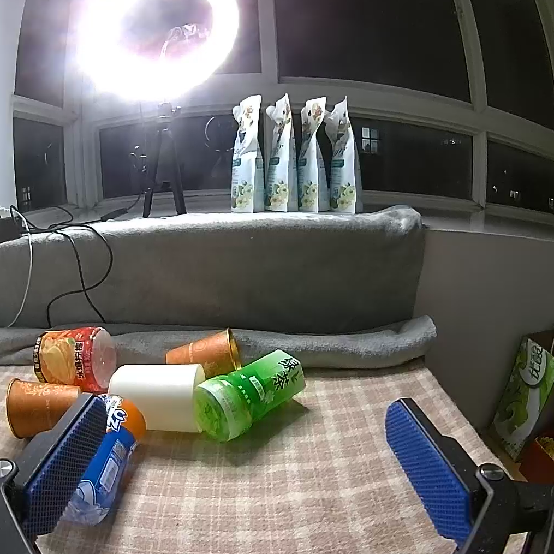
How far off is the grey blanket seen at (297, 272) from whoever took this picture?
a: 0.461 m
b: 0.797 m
a
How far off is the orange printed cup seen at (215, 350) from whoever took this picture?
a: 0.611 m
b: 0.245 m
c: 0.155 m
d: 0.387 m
d
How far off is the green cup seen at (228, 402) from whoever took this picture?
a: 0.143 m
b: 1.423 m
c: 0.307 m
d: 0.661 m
c
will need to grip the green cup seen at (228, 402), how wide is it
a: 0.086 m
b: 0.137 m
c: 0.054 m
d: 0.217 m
c
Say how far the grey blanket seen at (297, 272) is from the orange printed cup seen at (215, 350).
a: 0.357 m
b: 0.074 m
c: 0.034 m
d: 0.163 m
d
